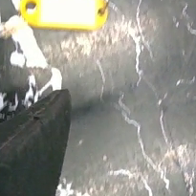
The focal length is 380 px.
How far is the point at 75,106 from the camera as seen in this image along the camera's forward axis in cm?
22.3

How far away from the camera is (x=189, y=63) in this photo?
9.39 inches

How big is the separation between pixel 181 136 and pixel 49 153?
0.135 meters

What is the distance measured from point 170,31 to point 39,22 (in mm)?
82

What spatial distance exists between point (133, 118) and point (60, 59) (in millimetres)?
57

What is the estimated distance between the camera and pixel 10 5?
0.209 meters

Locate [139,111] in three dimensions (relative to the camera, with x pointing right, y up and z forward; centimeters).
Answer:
(2.6, -0.8, 23.3)

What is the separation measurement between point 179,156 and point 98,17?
0.102 meters

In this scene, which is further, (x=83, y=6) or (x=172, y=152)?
(x=172, y=152)

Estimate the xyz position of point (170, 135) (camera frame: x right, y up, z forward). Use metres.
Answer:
(0.047, -0.024, 0.239)

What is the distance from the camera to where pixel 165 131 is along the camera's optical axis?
23.8 centimetres

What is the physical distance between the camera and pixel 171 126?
23.9cm

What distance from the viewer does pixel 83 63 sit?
22.2cm

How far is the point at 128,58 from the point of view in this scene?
22.8 centimetres

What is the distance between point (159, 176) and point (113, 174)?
0.100ft

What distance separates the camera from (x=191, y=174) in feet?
0.804

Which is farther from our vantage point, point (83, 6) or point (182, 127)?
point (182, 127)

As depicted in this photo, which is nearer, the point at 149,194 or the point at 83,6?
the point at 83,6

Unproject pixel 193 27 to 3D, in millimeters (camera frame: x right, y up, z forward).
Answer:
(62, 46, 237)

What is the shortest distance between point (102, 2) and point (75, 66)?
0.041m

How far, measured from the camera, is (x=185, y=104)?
0.788 ft
